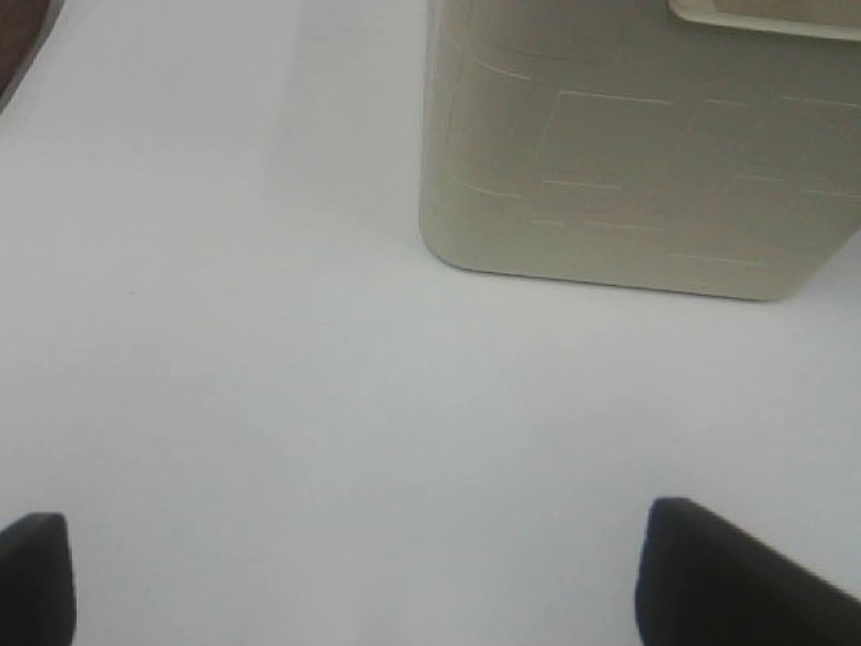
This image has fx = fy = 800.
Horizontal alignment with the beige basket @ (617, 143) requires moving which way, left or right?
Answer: right
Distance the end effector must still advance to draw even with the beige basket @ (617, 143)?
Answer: 9.5 inches
